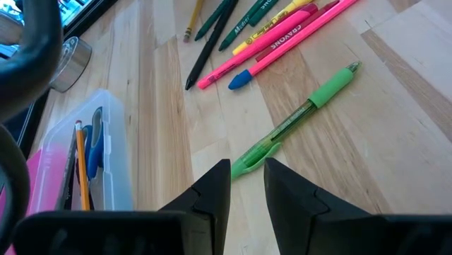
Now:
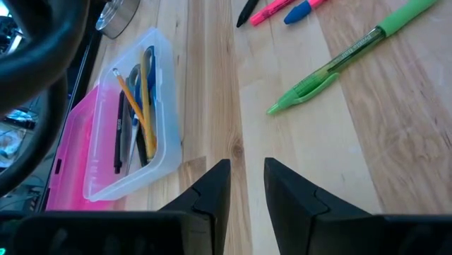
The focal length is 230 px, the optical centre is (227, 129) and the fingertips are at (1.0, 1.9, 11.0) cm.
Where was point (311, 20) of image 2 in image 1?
[253, 86]
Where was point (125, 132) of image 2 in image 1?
[72, 204]
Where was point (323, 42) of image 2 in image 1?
[265, 108]
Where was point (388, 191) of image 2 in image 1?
out of view
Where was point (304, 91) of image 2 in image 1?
[251, 160]
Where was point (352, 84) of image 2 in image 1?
[294, 153]
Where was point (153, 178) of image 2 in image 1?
out of view
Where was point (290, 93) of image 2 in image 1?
[239, 163]
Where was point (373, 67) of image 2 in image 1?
[310, 136]
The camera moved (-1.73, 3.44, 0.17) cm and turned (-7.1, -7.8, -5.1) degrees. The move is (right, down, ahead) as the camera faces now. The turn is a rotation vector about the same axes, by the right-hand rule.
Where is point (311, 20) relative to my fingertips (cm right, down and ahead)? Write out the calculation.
Same point in image 1: (253, 86)
Lens distortion: small
With the camera's turn undone = (253, 86) rotated by (7.1, 7.8, 5.1) degrees = (292, 58)
Parallax in y = 58 - 20 = 38 px
Pixels from centre = 58 - 129 = -71 px
Depth = (focal length * move down - pixels from centre * move ahead) / parallax = (230 * 3.44 - (-71) * 0.17) / 38 = (791.2 - (-12.07)) / 38 = 803.27 / 38 = 21.1 cm
Right of the camera ~ 7.7 cm
Down from the camera ~ -10.2 cm
Offset = (right, down, depth) - fingertips = (7.7, -10.2, 21.1) - (1.0, 1.9, 11.0) = (6.7, -12.1, 10.1) cm
Between the fingers? no
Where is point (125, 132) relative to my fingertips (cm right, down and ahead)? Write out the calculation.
Same point in image 1: (72, 204)
Lens distortion: small
With the camera's turn undone = (72, 204) rotated by (7.1, 7.8, 5.1) degrees = (113, 158)
Parallax in y = 158 - 132 = 26 px
Pixels from centre = 158 - 129 = 29 px
Depth = (focal length * move down - pixels from centre * move ahead) / parallax = (230 * 3.44 - 29 * 0.17) / 26 = (791.2 - 4.93) / 26 = 786.27 / 26 = 30.2 cm
Right of the camera = (x - centre x) * depth / focal length = (125 - 227) * 30.2 / 230 = -13.4 cm
Down from the camera = (y - centre y) * depth / focal length = (132 - 129) * 30.2 / 230 = 0.4 cm
Offset = (right, down, depth) - fingertips = (-13.4, 0.4, 30.2) - (1.0, 1.9, 11.0) = (-14.4, -1.5, 19.2) cm
Between the fingers? no
